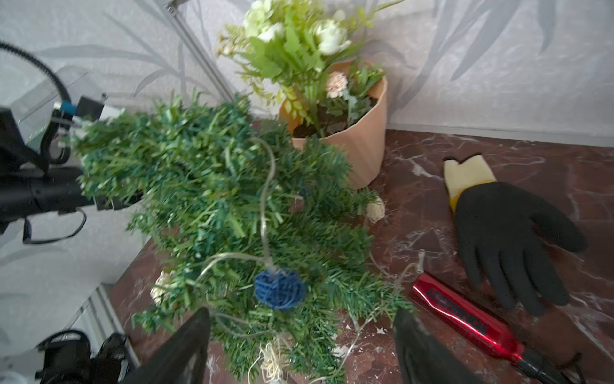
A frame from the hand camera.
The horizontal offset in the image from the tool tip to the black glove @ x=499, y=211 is 11.8 in to the right.
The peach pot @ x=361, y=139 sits 13.7 in from the camera.
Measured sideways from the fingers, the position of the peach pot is 3.8 in to the right.
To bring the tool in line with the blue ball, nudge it left.
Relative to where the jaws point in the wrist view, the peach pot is 0.2 in up.
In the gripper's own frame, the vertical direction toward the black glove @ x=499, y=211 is down.
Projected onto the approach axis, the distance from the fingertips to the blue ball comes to 1.0 in.
